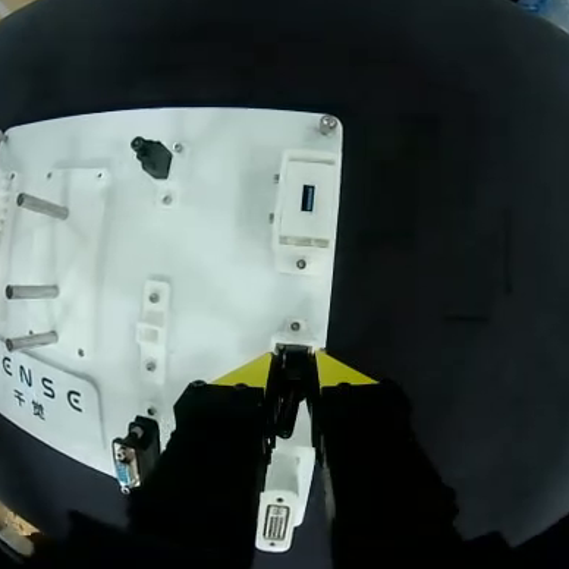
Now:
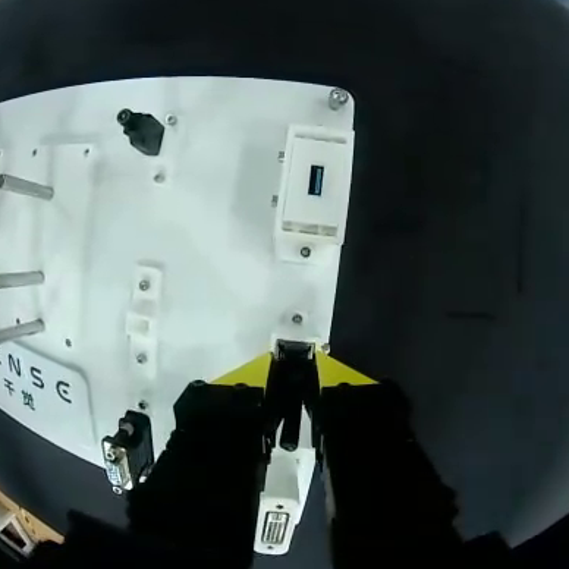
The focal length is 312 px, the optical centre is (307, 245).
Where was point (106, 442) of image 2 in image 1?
[116, 443]
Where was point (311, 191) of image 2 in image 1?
[304, 208]
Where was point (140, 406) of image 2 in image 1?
[148, 412]
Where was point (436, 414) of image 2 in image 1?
[433, 416]
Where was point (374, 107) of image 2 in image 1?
[363, 130]
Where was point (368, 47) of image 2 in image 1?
[355, 74]
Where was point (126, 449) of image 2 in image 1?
[136, 450]
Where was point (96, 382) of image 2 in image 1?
[106, 390]
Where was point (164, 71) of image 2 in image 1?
[170, 101]
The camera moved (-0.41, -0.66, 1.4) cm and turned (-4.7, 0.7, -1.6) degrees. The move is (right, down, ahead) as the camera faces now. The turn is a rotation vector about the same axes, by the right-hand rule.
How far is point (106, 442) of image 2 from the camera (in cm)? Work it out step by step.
Match in image 1: (116, 443)
Lens distortion: too large to triangulate
Depth ≈ 10.1 cm
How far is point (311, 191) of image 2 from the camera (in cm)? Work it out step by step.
Match in image 1: (304, 208)
Lens distortion: small
Corrected for the turn = (304, 208) rotated by (4.7, -0.7, 1.6) degrees = (302, 182)
Disparity in x = 302 − 311 = -9 px, too small to triangulate
Depth ≈ 12.5 cm
